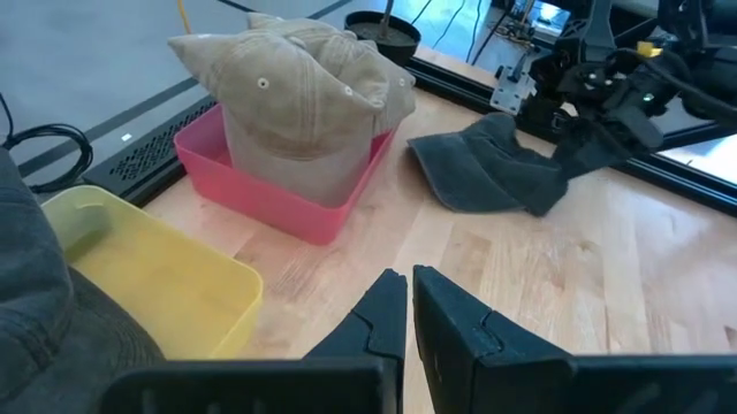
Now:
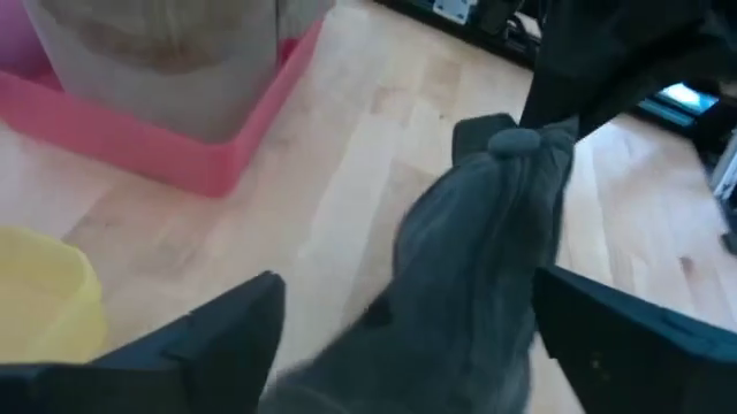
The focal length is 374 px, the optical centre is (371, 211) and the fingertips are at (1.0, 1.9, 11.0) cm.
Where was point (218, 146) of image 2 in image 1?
[333, 209]
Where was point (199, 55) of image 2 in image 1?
[325, 149]
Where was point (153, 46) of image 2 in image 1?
[300, 145]
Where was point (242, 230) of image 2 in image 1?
[340, 270]
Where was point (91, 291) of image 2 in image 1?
[259, 301]
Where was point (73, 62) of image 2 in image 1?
[247, 153]
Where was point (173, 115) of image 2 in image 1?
[302, 187]
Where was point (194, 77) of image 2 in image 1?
[319, 163]
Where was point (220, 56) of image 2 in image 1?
[337, 150]
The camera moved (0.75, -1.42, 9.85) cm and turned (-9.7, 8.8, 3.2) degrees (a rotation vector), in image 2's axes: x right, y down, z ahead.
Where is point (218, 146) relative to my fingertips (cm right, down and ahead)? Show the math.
In image 1: (333, 209)
Lens distortion: small
Corrected for the turn = (333, 209) rotated by (9.7, -8.8, -3.2) degrees = (271, 148)
Disparity in x = 271 - 218 = 53 px
Pixels from centre = 271 - 371 = -100 px
Depth = (focal length × move right - pixels from centre × move ahead) / disparity = (374 × 0.75 - (-100) × 9.85) / 53 = (280.5 - (-985)) / 53 = 1265.5 / 53 = 23.9 cm
Right of the camera = (x - centre x) × depth / focal length = (218 - 371) × 23.9 / 374 = -9.8 cm
Down from the camera = (y - centre y) × depth / focal length = (146 - 211) × 23.9 / 374 = -4.2 cm
Offset = (right, down, depth) - fingertips = (-9.8, -4.2, 23.9) - (1.0, 1.9, 11.0) = (-10.8, -6.1, 12.9) cm
Is that point where the fingertips would close? no
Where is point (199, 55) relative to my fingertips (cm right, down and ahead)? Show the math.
In image 1: (325, 149)
Lens distortion: small
Corrected for the turn = (325, 149) rotated by (9.7, -8.8, -3.2) degrees = (256, 83)
Disparity in x = 256 - 199 = 57 px
Pixels from centre = 256 - 371 = -115 px
Depth = (focal length × move right - pixels from centre × move ahead) / disparity = (374 × 0.75 - (-115) × 9.85) / 57 = (280.5 - (-1132.75)) / 57 = 1413.25 / 57 = 24.8 cm
Right of the camera ≈ -11.5 cm
Down from the camera ≈ -10.4 cm
Offset = (right, down, depth) - fingertips = (-11.5, -10.4, 24.8) - (1.0, 1.9, 11.0) = (-12.5, -12.3, 13.8) cm
Is that point where the fingertips would close? no
